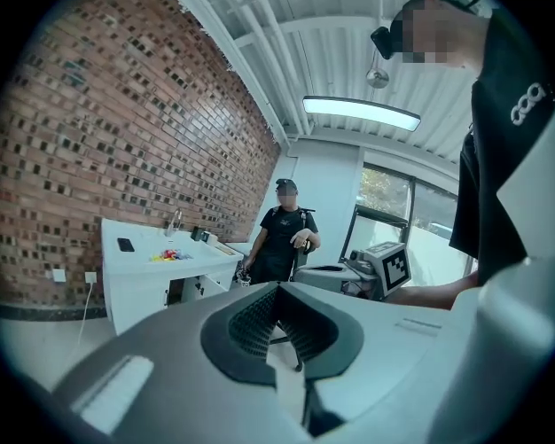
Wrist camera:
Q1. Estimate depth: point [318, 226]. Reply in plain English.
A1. Point [318, 226] appears at a camera distance of 6.1 ft.

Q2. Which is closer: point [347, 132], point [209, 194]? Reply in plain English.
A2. Measured from the camera, the closer of point [347, 132] and point [209, 194] is point [209, 194].

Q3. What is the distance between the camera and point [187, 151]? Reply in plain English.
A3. Measured from the camera, point [187, 151] is 2.9 ft away.

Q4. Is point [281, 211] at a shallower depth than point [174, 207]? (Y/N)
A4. N

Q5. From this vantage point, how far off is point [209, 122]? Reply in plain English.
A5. Point [209, 122] lies at roughly 3.1 ft from the camera.

